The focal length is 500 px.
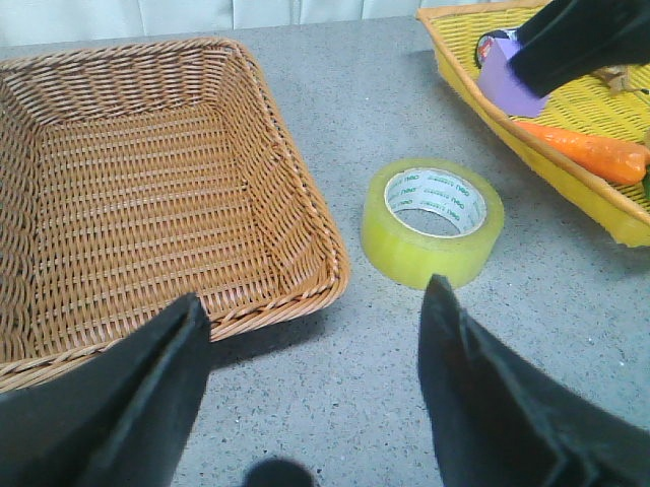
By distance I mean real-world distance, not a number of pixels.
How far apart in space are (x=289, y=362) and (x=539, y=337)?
7.37 inches

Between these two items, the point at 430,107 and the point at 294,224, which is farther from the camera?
the point at 430,107

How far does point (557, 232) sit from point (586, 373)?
0.138 metres

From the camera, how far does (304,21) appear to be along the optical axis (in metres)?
0.705

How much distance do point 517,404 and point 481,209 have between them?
1.129 feet

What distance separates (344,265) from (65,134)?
12.65 inches

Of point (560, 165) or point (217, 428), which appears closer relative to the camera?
point (217, 428)

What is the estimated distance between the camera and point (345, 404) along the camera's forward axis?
1.074 feet

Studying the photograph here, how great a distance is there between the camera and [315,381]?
33.6cm

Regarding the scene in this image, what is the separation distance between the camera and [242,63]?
48.8 centimetres

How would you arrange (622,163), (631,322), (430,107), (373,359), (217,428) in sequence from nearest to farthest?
(217,428)
(373,359)
(631,322)
(622,163)
(430,107)

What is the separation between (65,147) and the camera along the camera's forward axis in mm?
464

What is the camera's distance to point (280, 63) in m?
0.626

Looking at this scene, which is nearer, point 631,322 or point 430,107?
point 631,322

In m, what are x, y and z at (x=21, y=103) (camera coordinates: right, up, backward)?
(-0.283, 0.109, -0.467)

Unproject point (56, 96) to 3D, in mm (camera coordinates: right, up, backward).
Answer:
(-257, 119, -480)

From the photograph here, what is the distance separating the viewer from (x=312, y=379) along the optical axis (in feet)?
1.106

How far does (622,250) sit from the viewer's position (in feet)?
1.448

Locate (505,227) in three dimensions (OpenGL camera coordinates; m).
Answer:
(0.163, -0.006, -0.453)

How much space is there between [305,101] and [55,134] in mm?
257

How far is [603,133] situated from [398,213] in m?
0.273

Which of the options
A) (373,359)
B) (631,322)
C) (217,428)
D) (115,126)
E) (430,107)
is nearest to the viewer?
(217,428)

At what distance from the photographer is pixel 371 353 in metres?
0.354
